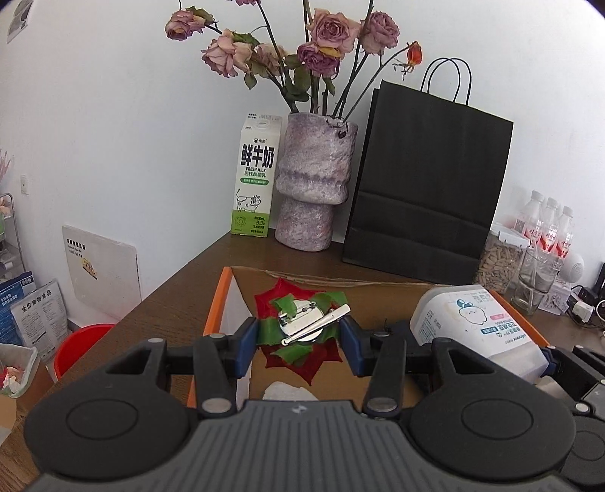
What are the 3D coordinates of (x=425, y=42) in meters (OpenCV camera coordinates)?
(0.255, -0.432, 0.415)

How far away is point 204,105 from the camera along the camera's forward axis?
0.555 metres

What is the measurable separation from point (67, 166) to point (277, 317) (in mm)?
1016

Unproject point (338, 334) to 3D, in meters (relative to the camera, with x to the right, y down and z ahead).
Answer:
(0.020, 0.042, 0.144)

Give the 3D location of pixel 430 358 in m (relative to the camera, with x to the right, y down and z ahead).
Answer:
(0.048, 0.039, 0.091)

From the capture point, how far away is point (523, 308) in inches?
16.33

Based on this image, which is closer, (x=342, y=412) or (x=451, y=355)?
(x=342, y=412)

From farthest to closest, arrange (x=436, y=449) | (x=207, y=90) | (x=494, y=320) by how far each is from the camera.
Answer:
(x=207, y=90), (x=494, y=320), (x=436, y=449)

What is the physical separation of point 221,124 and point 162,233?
0.334 meters

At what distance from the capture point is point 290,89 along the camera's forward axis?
40.8 cm

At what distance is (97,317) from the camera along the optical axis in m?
0.908

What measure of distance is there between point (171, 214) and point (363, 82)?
21.56 inches

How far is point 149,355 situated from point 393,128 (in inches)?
18.14

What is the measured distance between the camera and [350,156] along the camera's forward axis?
46.7 cm

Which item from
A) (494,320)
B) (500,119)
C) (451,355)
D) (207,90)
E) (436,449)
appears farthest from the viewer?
(207,90)

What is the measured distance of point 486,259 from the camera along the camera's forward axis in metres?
0.453

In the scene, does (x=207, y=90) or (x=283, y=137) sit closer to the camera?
(x=283, y=137)

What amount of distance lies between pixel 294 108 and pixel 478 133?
32.2 centimetres

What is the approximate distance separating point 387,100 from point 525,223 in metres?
0.391

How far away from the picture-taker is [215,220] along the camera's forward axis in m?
0.651

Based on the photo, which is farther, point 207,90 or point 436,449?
point 207,90

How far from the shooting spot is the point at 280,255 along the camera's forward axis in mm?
491

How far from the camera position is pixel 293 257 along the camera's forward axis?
0.491 meters
